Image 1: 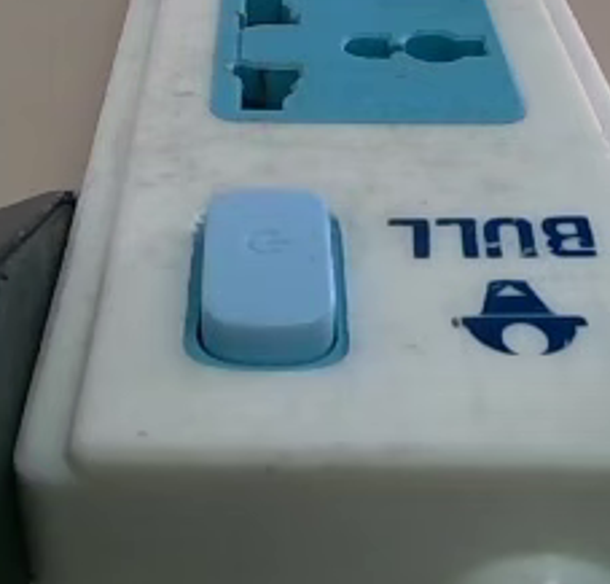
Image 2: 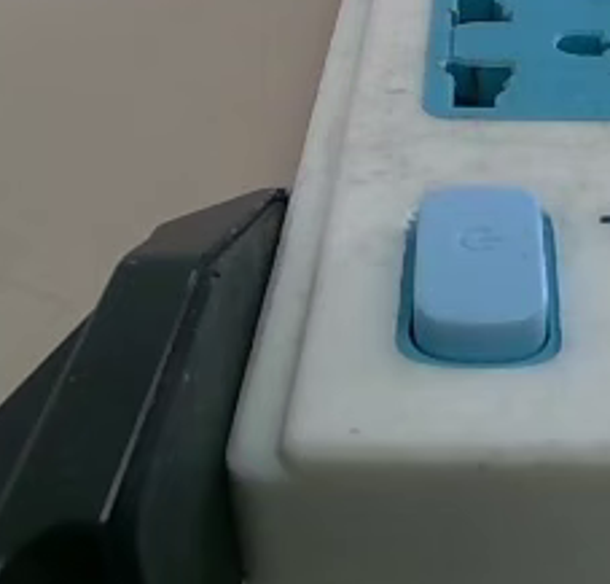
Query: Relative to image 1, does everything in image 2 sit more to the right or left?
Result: Right.
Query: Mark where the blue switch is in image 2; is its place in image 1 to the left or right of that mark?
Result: Left.
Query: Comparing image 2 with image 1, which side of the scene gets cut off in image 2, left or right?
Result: Right.
